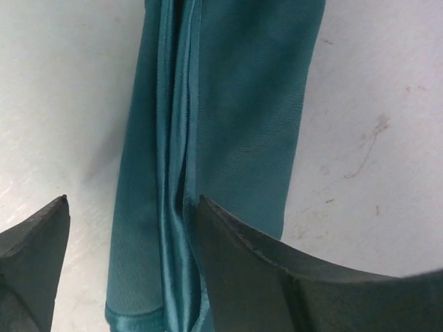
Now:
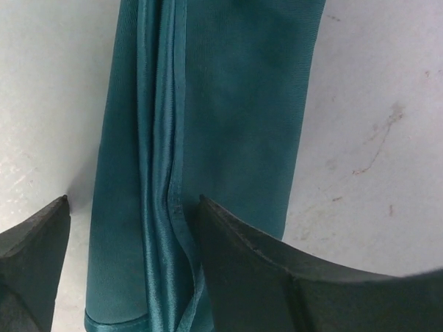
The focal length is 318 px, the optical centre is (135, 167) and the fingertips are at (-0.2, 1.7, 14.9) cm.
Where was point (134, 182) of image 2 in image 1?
[152, 189]
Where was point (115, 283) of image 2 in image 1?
[134, 278]
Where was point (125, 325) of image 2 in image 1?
[143, 317]
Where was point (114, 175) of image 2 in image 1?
[134, 181]
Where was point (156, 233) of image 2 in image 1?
[172, 235]
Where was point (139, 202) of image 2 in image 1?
[156, 206]
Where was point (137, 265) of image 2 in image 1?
[154, 263]
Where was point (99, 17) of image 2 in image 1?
[122, 41]
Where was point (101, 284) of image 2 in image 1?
[121, 280]
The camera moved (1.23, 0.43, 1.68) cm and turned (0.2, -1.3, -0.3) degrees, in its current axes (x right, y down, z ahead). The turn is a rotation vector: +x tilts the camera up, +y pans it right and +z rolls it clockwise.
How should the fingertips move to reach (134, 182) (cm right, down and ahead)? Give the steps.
Same point in image 1: (152, 189)
Lens distortion: small
Without the rotation = (152, 189) rotated by (-0.2, 1.3, 0.3) degrees = (159, 190)
Parallax in x = 159 − 134 = 25 px
Pixels from centre = 159 − 135 = 24 px
Depth = (focal length × move right − pixels from centre × move ahead) ÷ parallax = (318 × 1.23 − 24 × 1.68) ÷ 25 = (391.14 − 40.32) ÷ 25 = 350.82 ÷ 25 = 14.0 cm
Right of the camera = (x − centre x) × depth ÷ focal length = (134 − 135) × 14.0 ÷ 318 = 0.0 cm
Down from the camera = (y − centre y) × depth ÷ focal length = (182 − 167) × 14.0 ÷ 318 = 0.7 cm
From the fingertips = (right, down, depth) − fingertips = (0.0, 0.7, 14.0) − (-0.2, 1.7, 14.9) = (0.2, -1.0, -0.9) cm
Between the fingers? maybe
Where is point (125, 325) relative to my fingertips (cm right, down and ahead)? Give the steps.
Same point in image 1: (143, 317)
Lens distortion: small
Without the rotation = (143, 317) rotated by (-0.2, 1.3, 0.3) degrees = (149, 319)
Parallax in x = 149 − 125 = 24 px
Pixels from centre = 149 − 135 = 14 px
Depth = (focal length × move right − pixels from centre × move ahead) ÷ parallax = (318 × 1.23 − 14 × 1.68) ÷ 24 = (391.14 − 23.52) ÷ 24 = 367.62 ÷ 24 = 15.3 cm
Right of the camera = (x − centre x) × depth ÷ focal length = (125 − 135) × 15.3 ÷ 318 = -0.5 cm
Down from the camera = (y − centre y) × depth ÷ focal length = (325 − 167) × 15.3 ÷ 318 = 7.6 cm
From the fingertips = (right, down, depth) − fingertips = (-0.5, 7.6, 15.3) − (-0.2, 1.7, 14.9) = (-0.3, 5.9, 0.4) cm
Between the fingers? no
